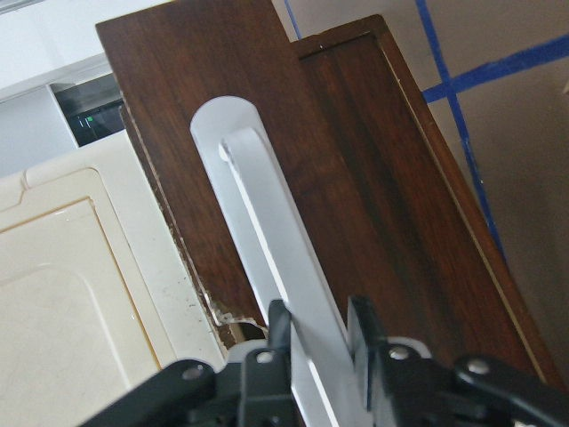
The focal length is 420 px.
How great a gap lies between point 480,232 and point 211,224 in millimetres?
212

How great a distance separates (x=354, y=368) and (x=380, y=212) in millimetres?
169

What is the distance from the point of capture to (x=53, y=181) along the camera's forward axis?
10.92 inches

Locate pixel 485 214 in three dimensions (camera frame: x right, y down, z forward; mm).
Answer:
(139, 2, 297)

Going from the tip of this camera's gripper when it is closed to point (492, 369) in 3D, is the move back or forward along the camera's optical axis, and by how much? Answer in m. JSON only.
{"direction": "back", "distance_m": 0.057}

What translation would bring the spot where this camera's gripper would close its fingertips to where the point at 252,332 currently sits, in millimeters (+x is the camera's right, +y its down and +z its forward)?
(-28, 14, 23)

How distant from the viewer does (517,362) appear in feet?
0.956

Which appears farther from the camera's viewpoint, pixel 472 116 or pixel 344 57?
pixel 344 57

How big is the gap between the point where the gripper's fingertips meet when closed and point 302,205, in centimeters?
4.7

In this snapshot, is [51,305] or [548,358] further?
[548,358]

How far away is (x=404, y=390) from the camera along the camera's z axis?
8.7 cm

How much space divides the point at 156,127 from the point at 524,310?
27.6 cm

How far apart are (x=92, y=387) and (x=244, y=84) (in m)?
0.216

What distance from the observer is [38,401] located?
0.262 metres

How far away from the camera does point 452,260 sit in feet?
0.970

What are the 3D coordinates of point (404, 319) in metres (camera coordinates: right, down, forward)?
(0.051, 0.049, 0.190)

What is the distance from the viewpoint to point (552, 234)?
25.0cm

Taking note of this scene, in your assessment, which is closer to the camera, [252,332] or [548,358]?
[252,332]

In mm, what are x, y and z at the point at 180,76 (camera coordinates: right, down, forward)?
(-47, -57, 175)

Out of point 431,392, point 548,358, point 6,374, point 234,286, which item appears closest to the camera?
point 431,392

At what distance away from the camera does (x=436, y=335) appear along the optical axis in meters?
0.287

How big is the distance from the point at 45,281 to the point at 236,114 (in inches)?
7.56

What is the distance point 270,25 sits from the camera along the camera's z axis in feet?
0.602

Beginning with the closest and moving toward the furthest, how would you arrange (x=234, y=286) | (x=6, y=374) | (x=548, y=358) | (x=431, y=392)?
(x=431, y=392) < (x=234, y=286) < (x=6, y=374) < (x=548, y=358)

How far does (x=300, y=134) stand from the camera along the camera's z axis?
18.1cm

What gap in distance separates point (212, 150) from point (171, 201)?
28 mm

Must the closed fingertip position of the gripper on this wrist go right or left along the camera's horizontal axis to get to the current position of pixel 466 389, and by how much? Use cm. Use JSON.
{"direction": "right", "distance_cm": 3.1}
